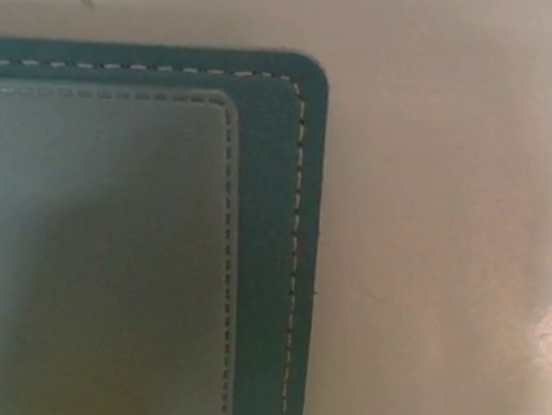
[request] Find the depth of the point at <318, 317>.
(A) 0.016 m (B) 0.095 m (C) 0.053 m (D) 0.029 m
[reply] (B)
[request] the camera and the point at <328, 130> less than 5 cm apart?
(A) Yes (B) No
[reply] (B)
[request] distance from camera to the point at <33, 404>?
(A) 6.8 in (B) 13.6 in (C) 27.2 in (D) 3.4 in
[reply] (D)
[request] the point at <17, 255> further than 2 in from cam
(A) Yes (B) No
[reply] (A)
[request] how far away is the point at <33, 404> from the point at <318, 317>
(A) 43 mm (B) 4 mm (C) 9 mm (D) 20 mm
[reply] (A)
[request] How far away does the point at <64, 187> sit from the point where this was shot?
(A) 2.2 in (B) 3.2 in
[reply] (B)
